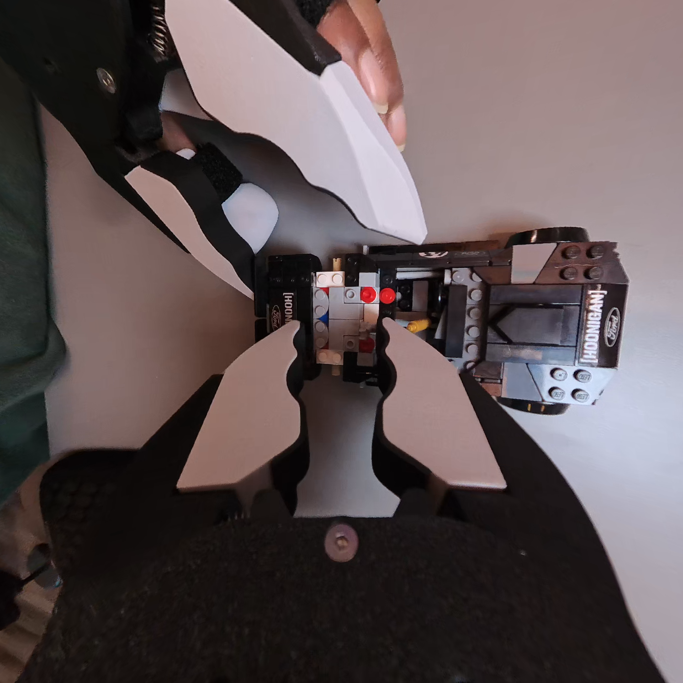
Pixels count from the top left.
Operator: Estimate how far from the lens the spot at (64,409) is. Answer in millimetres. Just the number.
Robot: 250
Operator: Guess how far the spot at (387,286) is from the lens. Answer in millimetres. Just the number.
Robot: 143
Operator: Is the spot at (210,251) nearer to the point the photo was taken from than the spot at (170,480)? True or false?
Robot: false
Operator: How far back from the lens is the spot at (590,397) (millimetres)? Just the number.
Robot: 113
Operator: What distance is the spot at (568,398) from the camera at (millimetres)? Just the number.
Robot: 115
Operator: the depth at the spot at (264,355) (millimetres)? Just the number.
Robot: 102
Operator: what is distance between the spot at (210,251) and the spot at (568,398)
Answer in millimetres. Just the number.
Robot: 170
